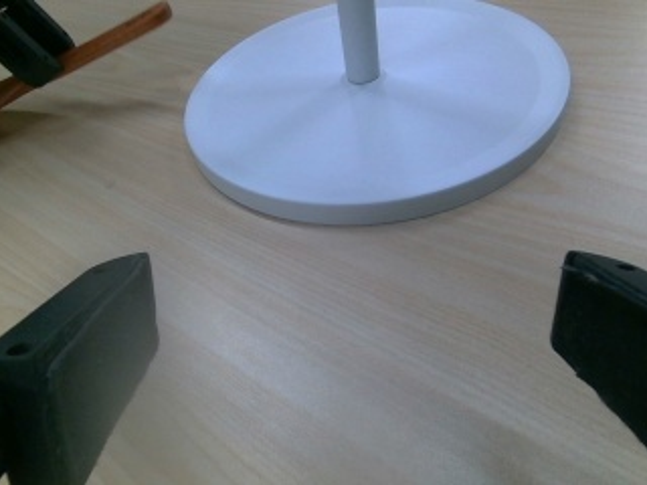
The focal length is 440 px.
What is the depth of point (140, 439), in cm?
14.4
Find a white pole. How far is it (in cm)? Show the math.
Position in the image: (358, 25)
Endpoints: (343, 43), (377, 39)
Apparent size = √((377 − 343)² + (43 − 39)²) = 34 px
True size ≈ 1.8 cm
Depth = focal length × true size / apparent size = 440 × 1.8 / 34 = 23.3 cm
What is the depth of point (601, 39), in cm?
24.9
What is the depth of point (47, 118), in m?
0.305
